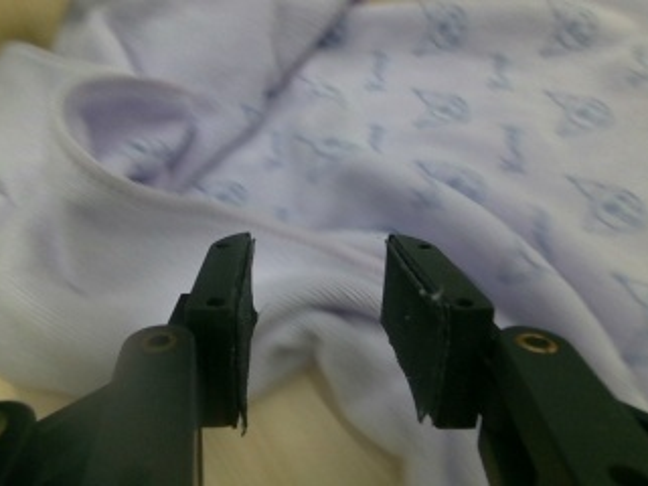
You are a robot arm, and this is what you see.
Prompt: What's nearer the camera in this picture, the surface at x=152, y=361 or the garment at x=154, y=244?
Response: surface at x=152, y=361

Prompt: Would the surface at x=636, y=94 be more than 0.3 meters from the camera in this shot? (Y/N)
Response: N

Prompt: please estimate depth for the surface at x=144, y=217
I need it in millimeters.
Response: 151

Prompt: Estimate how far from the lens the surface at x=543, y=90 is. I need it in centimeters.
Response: 22.4

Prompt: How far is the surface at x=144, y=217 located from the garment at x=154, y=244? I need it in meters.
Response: 0.010

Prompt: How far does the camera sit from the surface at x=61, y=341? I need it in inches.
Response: 4.8

